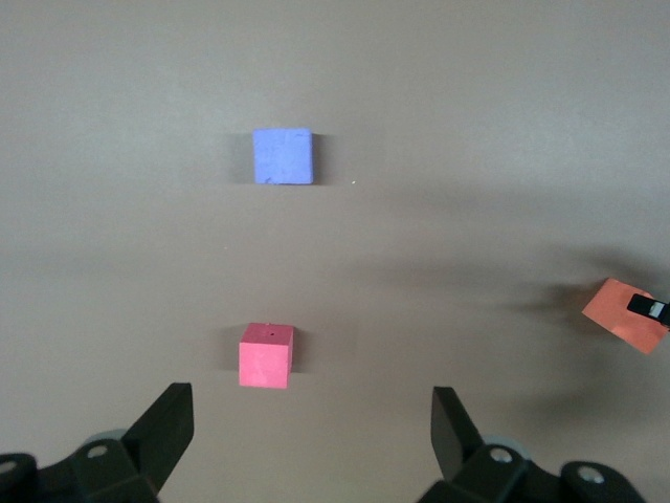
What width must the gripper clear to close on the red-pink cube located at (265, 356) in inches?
2.6
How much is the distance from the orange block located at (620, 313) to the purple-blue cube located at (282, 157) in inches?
17.7
